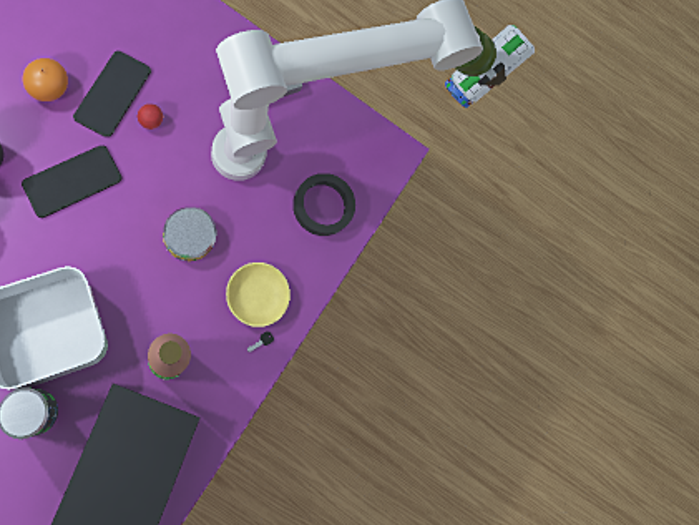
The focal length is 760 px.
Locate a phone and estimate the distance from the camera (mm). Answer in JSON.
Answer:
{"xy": [72, 181], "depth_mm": 1195}

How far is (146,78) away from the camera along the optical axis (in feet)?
4.133

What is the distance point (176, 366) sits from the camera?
41.15 inches

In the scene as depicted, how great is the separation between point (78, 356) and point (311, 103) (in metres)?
0.575

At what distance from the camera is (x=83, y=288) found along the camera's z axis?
1.178 meters

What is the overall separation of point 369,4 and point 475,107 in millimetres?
429

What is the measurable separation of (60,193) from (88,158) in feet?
0.239

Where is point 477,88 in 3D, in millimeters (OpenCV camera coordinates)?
(211, -287, 1247)

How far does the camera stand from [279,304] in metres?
1.242

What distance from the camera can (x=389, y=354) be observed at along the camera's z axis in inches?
78.24

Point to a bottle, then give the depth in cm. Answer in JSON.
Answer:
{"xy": [168, 356], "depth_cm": 101.1}

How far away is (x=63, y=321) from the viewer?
1162 mm

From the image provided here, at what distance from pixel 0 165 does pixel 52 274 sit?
0.728 ft

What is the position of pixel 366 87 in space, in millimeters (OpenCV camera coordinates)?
(48, -493, 2105)

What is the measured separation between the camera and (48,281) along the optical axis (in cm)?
114.8

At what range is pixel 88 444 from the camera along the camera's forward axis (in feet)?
3.582
